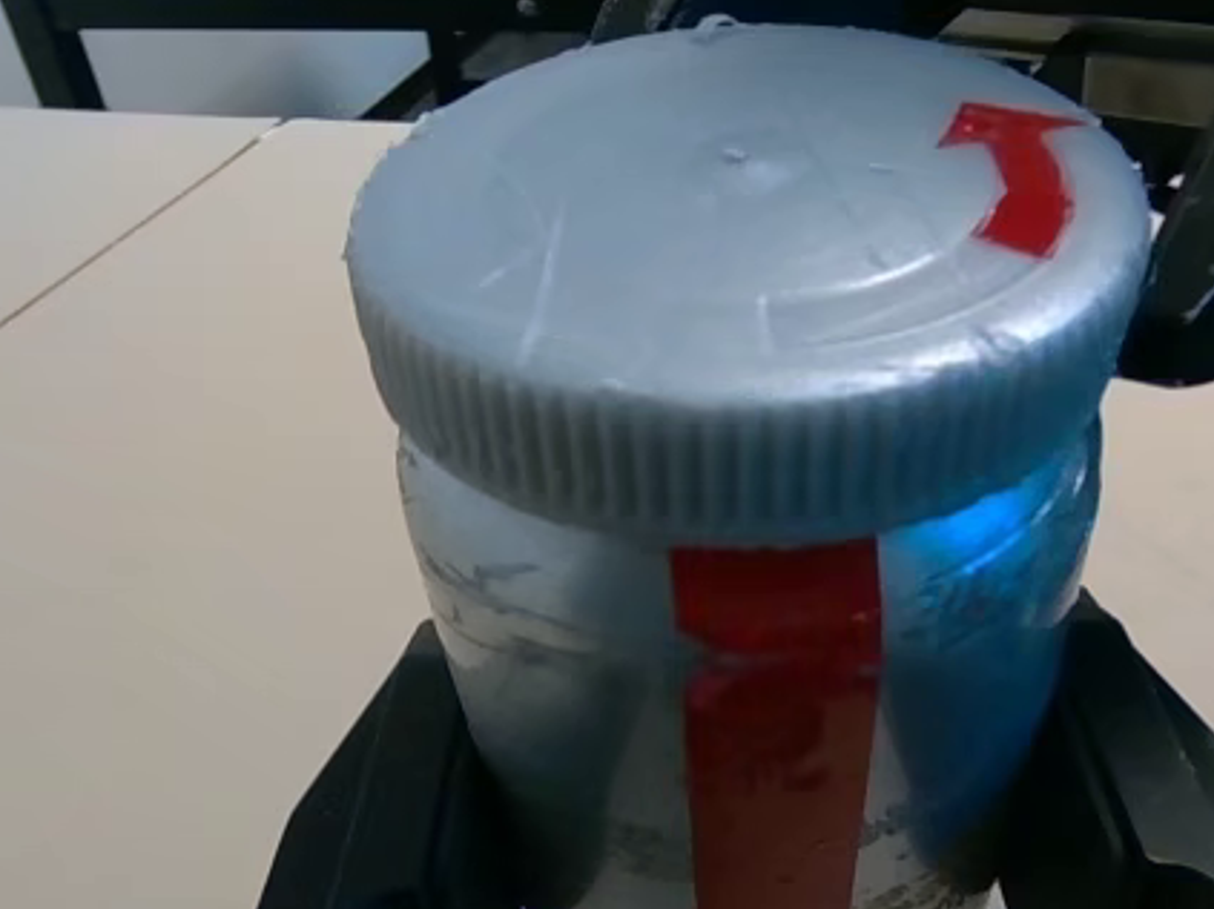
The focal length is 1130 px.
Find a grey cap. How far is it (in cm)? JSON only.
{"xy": [724, 282], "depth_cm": 6.4}
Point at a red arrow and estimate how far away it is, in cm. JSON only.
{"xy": [1028, 219], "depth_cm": 6.7}
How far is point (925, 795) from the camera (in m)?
0.080
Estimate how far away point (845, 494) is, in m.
0.060
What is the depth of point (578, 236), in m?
0.068
